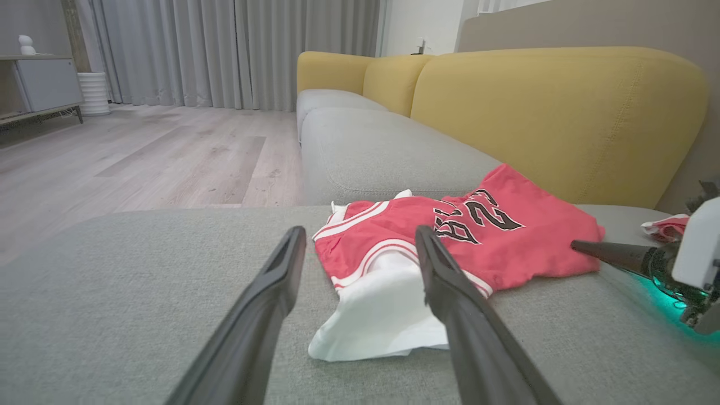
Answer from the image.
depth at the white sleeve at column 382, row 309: 18 cm
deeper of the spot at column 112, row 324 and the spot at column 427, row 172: the spot at column 427, row 172
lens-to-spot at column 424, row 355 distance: 18 cm
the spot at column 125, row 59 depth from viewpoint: 279 cm
